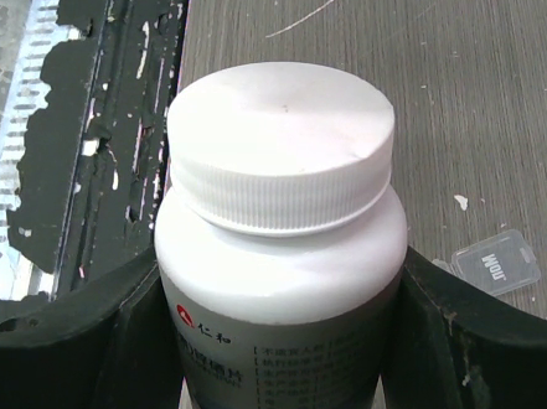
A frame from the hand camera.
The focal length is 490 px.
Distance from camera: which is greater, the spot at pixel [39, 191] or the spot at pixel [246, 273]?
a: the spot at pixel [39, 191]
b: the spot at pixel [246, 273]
a: the spot at pixel [39, 191]
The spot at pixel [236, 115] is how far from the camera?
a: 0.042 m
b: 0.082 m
b: 0.082 m
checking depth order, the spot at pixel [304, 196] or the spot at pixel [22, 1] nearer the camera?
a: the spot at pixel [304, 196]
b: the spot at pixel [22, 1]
a: the spot at pixel [304, 196]
